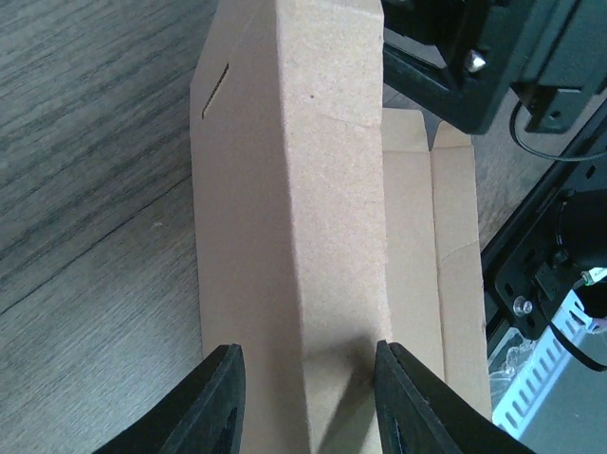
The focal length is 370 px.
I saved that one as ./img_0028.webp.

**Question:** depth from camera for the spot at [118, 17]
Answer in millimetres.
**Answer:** About 192mm from the camera.

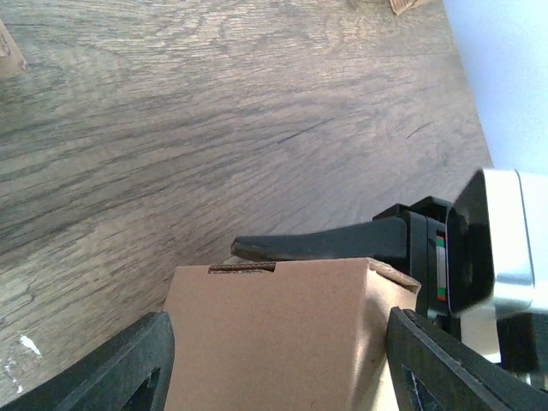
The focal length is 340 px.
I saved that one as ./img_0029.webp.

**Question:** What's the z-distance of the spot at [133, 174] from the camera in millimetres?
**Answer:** The spot at [133, 174] sits about 185mm away.

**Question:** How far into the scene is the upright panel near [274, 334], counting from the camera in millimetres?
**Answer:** Estimated at 114mm.

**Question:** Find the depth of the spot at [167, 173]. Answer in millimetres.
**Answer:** It's 197mm away.

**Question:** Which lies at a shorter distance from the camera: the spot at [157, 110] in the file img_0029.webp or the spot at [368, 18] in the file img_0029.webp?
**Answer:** The spot at [157, 110] in the file img_0029.webp, by the look of it.

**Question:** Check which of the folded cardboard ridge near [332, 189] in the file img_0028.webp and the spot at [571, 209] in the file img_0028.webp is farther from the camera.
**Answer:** It's the spot at [571, 209] in the file img_0028.webp.

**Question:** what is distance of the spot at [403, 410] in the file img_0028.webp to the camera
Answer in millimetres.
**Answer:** Somewhere near 71mm.

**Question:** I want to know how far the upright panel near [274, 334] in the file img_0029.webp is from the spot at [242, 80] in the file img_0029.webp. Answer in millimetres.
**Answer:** Best guess: 187mm.

